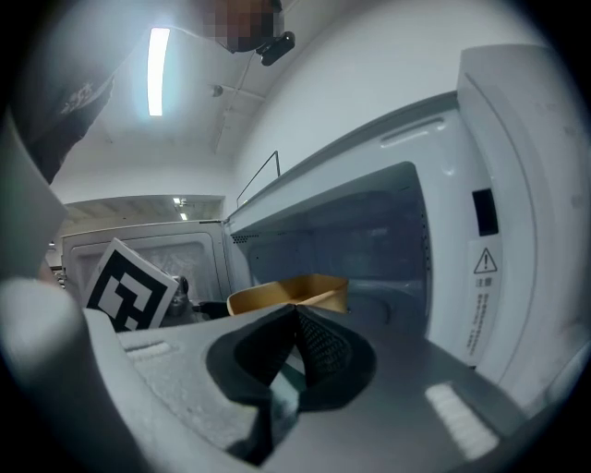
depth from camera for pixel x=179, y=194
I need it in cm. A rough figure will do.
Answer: 213 cm
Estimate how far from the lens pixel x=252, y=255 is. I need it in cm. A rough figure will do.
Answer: 32 cm
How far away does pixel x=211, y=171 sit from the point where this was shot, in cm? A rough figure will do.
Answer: 251 cm
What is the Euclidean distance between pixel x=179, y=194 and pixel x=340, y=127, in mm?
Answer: 2851 mm
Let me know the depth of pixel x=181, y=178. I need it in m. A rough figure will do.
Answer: 2.15 m
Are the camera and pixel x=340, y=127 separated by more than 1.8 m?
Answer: No
